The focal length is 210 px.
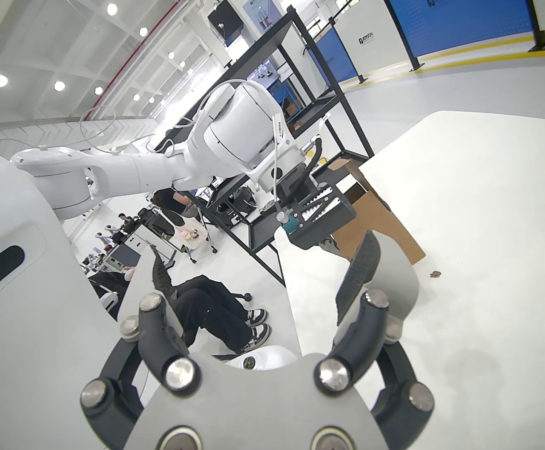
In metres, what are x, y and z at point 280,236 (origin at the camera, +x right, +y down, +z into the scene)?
(0.042, 0.046, 0.641)

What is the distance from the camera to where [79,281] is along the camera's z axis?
28.9 centimetres

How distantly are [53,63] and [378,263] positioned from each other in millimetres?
5090

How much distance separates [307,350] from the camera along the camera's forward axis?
339 mm

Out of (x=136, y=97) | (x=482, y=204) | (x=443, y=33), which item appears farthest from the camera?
(x=136, y=97)

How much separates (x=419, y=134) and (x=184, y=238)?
2342 millimetres

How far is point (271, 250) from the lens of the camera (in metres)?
1.598

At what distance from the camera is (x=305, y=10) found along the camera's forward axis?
12.112ft

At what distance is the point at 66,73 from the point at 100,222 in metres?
2.654

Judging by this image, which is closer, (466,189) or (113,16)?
(466,189)

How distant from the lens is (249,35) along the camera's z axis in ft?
9.688

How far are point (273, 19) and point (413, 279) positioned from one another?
392.9cm

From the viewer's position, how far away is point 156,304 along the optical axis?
0.077m

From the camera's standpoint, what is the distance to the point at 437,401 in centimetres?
20.2

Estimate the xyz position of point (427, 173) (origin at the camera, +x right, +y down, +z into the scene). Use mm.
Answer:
(345, -104, 427)

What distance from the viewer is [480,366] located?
0.197 metres

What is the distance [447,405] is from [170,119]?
19.875ft

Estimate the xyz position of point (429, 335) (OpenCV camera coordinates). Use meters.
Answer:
(0.206, 0.142, 0.249)

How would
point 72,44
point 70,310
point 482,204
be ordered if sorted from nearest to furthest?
point 70,310 < point 482,204 < point 72,44

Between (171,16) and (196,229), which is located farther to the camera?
(171,16)

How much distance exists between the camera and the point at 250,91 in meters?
0.251

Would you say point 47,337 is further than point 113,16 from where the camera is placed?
No

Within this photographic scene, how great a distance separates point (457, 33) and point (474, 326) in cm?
264.0
